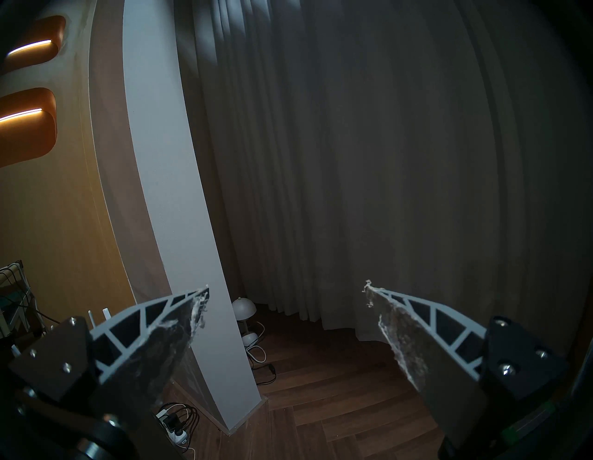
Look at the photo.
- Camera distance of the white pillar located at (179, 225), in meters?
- Approx. 0.72 m
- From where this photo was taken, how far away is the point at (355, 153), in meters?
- Approx. 1.07 m
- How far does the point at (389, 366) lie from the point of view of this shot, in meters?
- Approx. 1.04 m
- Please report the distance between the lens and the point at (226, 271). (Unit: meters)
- Approx. 1.85 m
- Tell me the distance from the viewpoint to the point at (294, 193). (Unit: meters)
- Approx. 1.36 m
